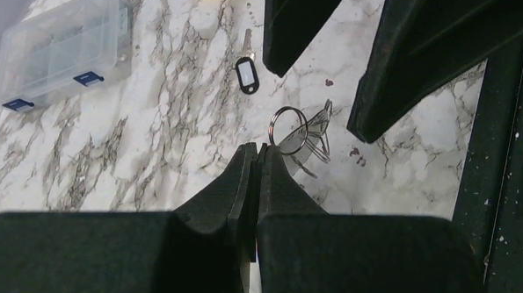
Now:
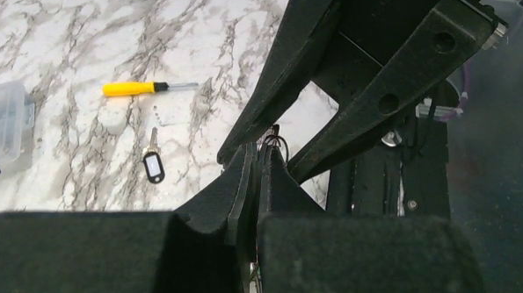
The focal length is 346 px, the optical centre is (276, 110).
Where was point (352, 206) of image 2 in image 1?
[517, 135]
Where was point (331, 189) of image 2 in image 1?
[482, 109]
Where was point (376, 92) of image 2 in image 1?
moved
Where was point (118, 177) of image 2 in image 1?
[210, 86]
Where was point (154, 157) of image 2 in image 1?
[247, 63]
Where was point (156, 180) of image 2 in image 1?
[250, 90]
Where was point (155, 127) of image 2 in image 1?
[248, 28]
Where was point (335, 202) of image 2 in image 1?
[487, 127]
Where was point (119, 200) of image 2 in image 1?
[212, 112]
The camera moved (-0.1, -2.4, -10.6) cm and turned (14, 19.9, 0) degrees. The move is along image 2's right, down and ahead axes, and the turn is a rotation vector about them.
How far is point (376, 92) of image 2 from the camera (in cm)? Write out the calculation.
Same point in image 1: it moved, so can't triangulate
Estimated depth ≈ 14.2 cm
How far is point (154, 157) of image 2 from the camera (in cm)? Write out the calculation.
Same point in image 1: (247, 63)
Lens distortion: small
Without the rotation = (247, 63) rotated by (-14, -19.9, 0) degrees = (117, 148)
Parallax in x = 117 - 154 = -37 px
Pixels from centre = 117 - 276 = -159 px
Depth = (focal length × move right - pixels from centre × move ahead) / parallax = (346 × (-0.1) - (-159) × (-10.6)) / (-37) = (-34.6 - 1685.4) / (-37) = -1720 / (-37) = 46.5 cm
